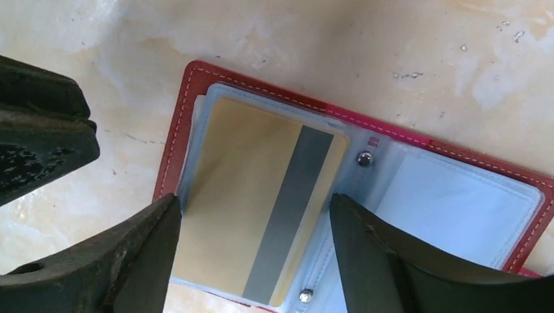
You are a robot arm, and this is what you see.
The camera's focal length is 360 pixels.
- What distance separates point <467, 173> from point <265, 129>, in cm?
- 8.4 centimeters
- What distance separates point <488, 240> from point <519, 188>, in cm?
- 2.6 centimeters
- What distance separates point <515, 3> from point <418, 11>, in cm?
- 3.4 centimeters
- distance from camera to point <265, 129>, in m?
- 0.140 meters
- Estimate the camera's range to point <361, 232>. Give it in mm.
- 105 millimeters
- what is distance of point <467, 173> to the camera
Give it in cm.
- 14.5 centimeters
